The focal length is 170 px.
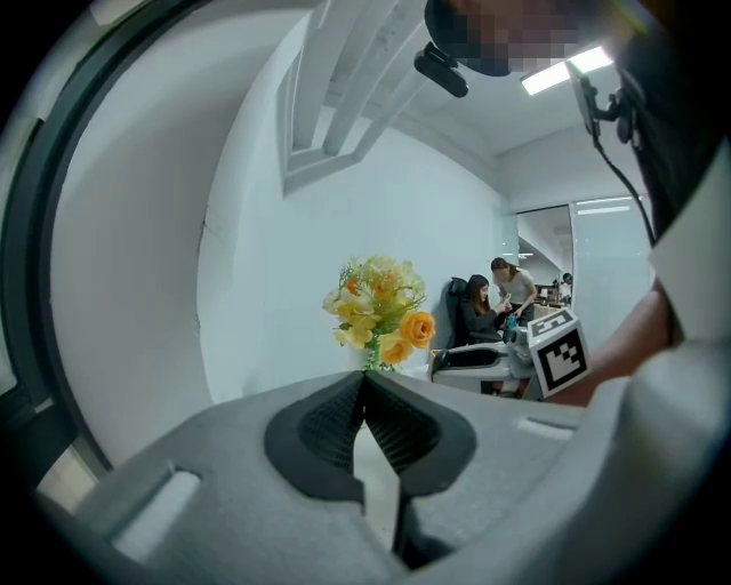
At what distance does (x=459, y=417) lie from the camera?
5.4 cm

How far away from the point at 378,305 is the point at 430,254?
57.34 inches

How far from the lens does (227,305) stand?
0.611 ft

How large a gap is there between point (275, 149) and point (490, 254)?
8.122ft

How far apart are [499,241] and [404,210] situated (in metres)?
1.748

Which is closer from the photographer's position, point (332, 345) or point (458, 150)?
point (332, 345)

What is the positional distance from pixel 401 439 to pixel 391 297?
0.172 metres

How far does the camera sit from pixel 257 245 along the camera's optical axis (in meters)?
0.510

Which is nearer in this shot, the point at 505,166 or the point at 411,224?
the point at 411,224

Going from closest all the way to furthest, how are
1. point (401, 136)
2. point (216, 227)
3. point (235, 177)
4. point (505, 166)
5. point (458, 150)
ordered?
1. point (216, 227)
2. point (235, 177)
3. point (401, 136)
4. point (458, 150)
5. point (505, 166)

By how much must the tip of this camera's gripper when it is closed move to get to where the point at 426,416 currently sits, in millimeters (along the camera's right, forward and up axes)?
(17, -51, 2)

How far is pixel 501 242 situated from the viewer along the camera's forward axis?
2104 millimetres

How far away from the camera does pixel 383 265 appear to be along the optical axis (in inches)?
8.97

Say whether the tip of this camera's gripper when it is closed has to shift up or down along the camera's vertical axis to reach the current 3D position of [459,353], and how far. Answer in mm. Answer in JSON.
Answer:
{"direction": "down", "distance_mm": 49}

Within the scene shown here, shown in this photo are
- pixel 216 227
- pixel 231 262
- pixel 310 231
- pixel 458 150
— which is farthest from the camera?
pixel 458 150

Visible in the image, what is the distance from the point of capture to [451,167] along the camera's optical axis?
1.606 metres

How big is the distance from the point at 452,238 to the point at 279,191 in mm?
1604

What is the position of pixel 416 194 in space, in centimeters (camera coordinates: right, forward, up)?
(46.7, 141.2, 85.2)

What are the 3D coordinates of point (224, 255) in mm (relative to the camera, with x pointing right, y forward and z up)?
(-153, 157, 37)

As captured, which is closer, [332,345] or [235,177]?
[235,177]

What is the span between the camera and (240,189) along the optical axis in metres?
0.172

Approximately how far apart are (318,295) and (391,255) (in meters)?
0.643

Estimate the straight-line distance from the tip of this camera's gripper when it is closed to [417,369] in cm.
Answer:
57.5

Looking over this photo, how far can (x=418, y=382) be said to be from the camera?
92mm

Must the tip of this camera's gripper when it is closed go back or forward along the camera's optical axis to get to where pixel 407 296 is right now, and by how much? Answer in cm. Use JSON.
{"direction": "forward", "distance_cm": 11.8}

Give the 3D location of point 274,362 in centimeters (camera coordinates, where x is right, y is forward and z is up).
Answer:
(-59.6, 102.2, -49.0)

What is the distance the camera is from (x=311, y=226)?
108.3cm
